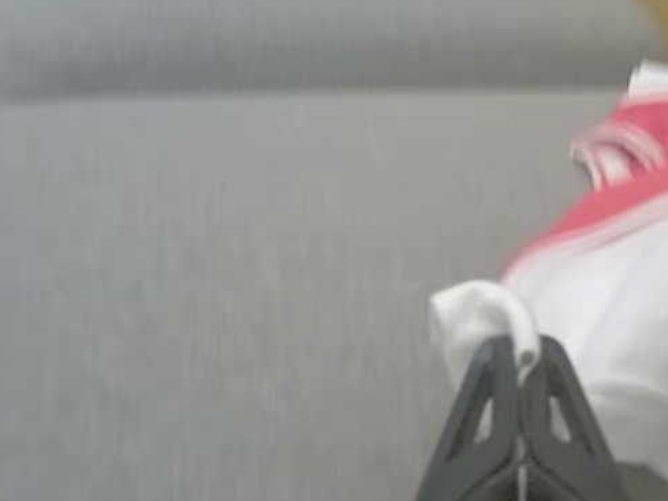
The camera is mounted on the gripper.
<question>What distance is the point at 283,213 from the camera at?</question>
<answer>About 28.0 centimeters.</answer>
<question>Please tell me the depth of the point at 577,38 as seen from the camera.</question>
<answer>About 54.4 centimeters.</answer>
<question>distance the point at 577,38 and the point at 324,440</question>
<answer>About 46.7 centimeters.</answer>
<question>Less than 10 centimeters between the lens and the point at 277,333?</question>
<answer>No.</answer>
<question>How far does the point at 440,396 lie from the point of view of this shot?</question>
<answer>About 20.5 centimeters.</answer>
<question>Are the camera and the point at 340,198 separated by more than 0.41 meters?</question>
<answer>No.</answer>
